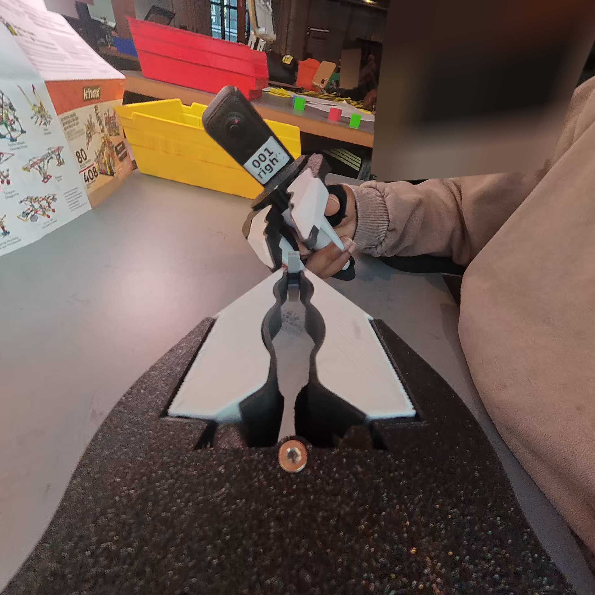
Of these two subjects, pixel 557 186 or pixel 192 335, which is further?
pixel 557 186

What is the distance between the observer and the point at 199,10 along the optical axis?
381.3 cm

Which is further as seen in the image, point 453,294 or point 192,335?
point 453,294

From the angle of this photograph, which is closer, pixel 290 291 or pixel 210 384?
pixel 210 384

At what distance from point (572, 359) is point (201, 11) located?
6.009m

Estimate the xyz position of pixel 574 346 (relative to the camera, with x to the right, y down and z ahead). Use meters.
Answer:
(0.212, 0.038, 0.191)

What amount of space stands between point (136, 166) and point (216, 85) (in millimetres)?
317

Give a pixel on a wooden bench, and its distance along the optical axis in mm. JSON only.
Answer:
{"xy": [322, 127], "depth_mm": 619}

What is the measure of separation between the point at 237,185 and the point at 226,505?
49.7 cm

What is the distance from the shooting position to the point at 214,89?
0.629m

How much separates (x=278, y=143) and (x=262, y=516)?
27.6 centimetres

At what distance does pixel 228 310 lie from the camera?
101mm

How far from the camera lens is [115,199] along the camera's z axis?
394mm

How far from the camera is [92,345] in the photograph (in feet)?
0.694

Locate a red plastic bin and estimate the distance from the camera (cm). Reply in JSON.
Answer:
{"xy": [196, 61], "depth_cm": 59.1}

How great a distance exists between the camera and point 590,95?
24.3cm

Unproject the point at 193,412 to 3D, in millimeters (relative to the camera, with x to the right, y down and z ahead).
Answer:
(-27, 30, 64)

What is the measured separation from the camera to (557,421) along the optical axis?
0.183 m

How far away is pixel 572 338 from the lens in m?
0.195
